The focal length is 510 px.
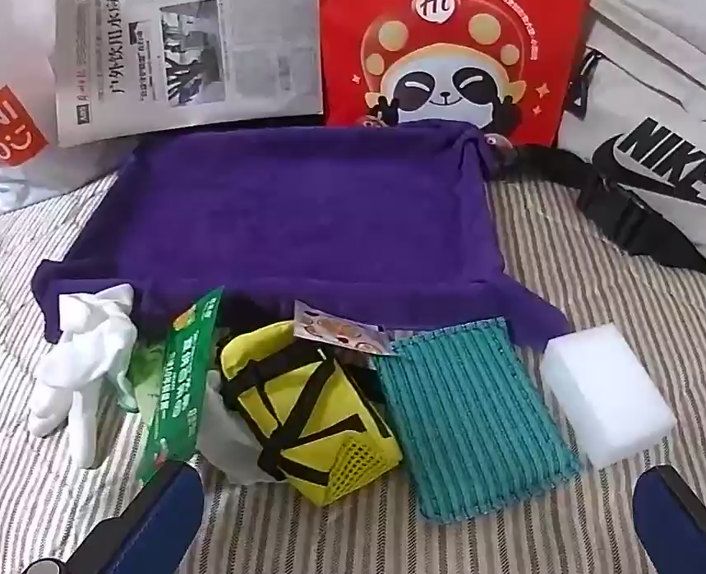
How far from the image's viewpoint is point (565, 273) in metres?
0.372

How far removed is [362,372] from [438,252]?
12.5 cm

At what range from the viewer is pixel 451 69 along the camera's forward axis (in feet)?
1.383

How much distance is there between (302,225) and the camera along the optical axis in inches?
16.51

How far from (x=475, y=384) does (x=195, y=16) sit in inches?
15.95

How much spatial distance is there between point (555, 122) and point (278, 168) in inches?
10.66

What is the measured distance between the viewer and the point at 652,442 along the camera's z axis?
0.804ft

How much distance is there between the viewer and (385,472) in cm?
26.0

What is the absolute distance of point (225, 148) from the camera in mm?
477

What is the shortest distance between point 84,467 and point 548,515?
0.287 m

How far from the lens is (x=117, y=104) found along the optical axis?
440 mm

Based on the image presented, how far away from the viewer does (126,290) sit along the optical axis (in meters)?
0.330

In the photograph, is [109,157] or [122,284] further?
[109,157]

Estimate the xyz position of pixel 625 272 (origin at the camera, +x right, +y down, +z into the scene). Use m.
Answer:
(0.221, -0.014, 0.370)

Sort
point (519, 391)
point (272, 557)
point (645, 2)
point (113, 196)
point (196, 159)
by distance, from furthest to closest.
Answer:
1. point (196, 159)
2. point (113, 196)
3. point (645, 2)
4. point (519, 391)
5. point (272, 557)

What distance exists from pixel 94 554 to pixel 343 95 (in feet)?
1.486

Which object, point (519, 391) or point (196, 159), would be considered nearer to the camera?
point (519, 391)

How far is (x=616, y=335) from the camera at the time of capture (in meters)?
0.287

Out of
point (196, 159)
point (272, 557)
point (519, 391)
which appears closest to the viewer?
point (272, 557)

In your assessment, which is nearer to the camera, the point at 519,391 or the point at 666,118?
the point at 519,391

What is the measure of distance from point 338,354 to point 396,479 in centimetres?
8.1

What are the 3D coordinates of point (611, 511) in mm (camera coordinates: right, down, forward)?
(145, 127, 239)

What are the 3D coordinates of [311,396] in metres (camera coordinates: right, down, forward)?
(-0.024, 0.060, 0.273)
